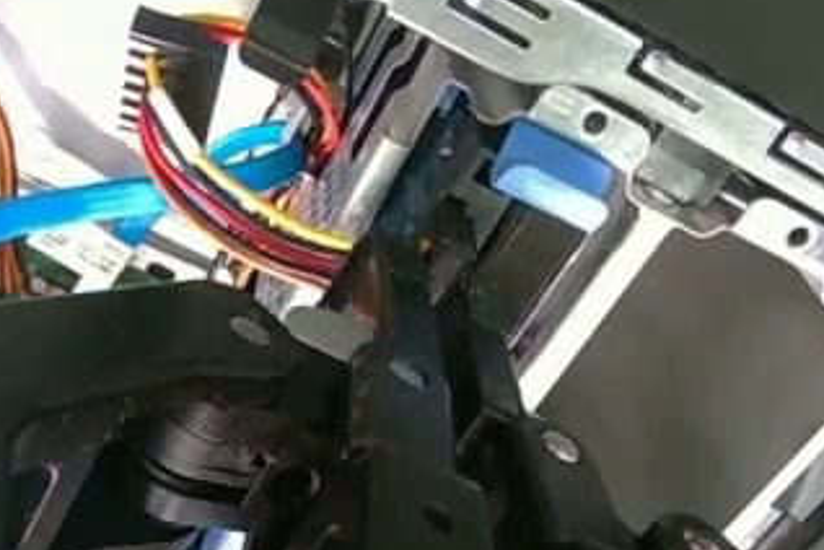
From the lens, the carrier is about 6 inches away.
